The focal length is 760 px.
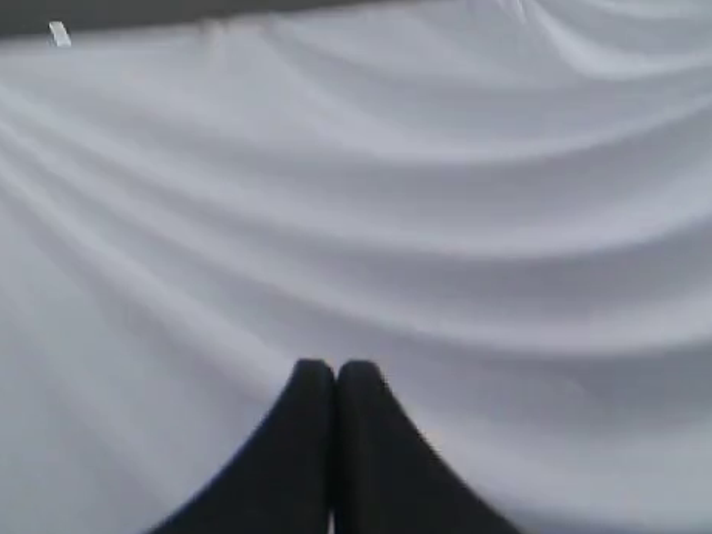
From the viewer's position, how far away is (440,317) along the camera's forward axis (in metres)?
1.30

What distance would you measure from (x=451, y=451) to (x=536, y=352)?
0.702 ft

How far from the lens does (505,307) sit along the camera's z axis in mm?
1298

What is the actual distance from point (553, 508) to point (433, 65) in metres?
0.76

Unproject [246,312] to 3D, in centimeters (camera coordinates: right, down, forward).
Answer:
(-18.6, 7.7, 128.6)

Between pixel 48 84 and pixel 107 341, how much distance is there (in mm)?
474

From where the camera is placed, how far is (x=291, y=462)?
85mm

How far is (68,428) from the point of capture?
1212mm

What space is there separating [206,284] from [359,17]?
554 millimetres

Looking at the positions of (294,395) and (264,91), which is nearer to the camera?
(294,395)

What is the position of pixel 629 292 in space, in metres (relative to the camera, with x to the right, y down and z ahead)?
(0.453, 0.041, 1.302)

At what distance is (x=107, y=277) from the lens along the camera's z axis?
125.3 cm

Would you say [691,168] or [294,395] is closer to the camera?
[294,395]

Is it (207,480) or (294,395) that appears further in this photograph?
(207,480)

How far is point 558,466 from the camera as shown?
125.6 centimetres

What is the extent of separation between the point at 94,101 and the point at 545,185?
0.80 m

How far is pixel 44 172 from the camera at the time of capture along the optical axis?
1.29 meters

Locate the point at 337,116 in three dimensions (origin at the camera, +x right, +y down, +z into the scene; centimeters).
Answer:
(-3.3, -26.7, 133.5)

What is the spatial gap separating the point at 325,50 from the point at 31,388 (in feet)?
2.49

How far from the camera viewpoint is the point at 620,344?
128.6cm

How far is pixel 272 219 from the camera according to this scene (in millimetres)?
1298
